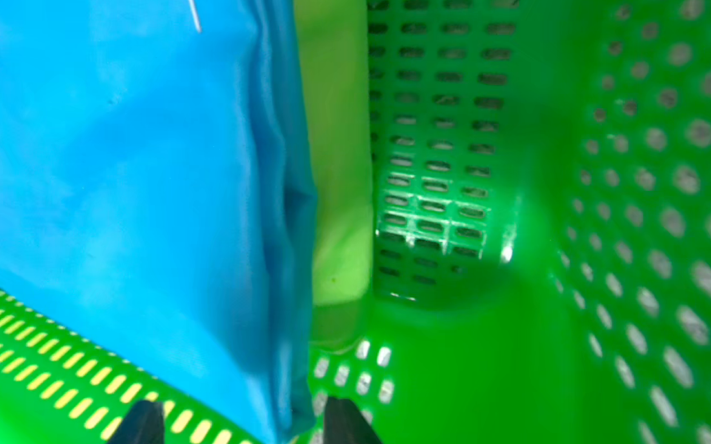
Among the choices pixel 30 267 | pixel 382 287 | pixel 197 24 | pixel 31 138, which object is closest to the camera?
pixel 197 24

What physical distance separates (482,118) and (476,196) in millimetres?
24

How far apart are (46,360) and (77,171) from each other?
0.082 meters

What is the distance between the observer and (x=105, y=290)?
0.386 ft

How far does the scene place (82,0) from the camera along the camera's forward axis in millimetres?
83

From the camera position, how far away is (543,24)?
0.133 meters

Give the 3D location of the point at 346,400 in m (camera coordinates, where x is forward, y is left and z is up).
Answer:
(0.096, 0.003, -0.034)

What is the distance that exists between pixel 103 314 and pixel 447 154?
0.393ft

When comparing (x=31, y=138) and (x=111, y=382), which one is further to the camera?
(x=111, y=382)

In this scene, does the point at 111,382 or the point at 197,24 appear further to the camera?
the point at 111,382

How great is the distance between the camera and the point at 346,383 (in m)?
0.151

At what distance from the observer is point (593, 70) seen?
13.1 cm

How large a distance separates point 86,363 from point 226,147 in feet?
0.360

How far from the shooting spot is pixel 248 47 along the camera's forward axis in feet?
0.256

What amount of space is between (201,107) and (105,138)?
0.111 ft

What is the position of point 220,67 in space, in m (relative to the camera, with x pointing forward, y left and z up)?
(0.081, 0.027, 0.029)

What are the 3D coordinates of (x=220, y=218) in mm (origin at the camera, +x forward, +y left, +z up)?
(94, 31, 1)

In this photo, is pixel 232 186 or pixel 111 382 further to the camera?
pixel 111 382

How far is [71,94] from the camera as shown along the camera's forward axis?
9.6cm

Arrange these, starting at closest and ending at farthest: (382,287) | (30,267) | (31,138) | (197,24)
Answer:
(197,24) < (31,138) < (30,267) < (382,287)

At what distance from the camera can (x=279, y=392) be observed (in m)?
0.109

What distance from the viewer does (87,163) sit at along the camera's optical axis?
103 mm

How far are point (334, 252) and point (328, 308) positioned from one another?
0.067 ft
